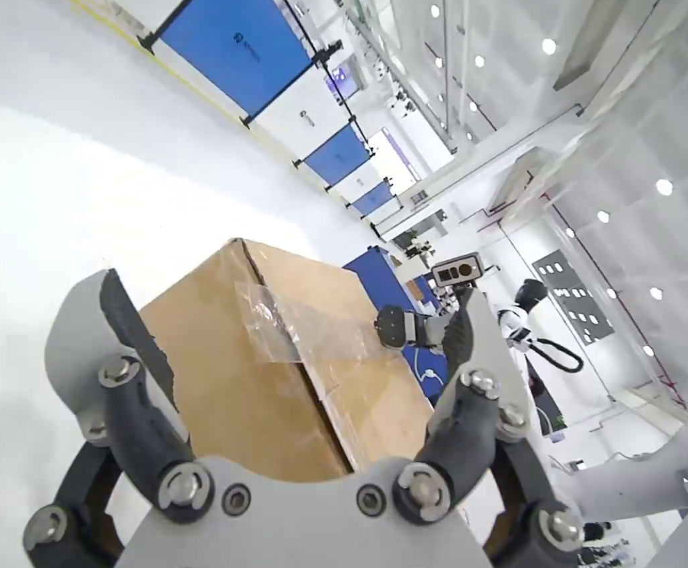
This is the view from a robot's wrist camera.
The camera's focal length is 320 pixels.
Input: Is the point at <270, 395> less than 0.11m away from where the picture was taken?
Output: no
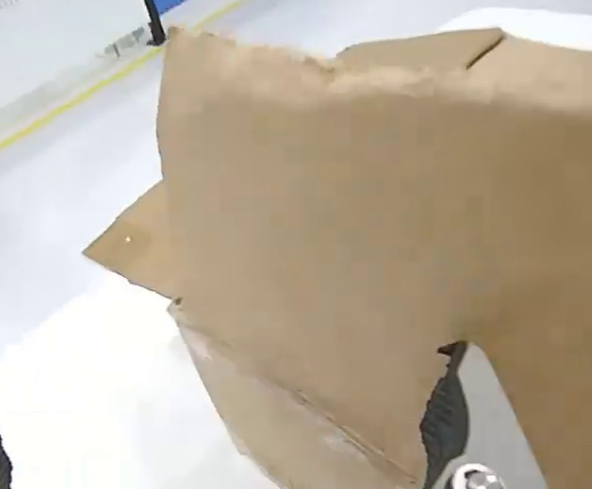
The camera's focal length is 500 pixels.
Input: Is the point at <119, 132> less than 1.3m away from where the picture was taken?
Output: no
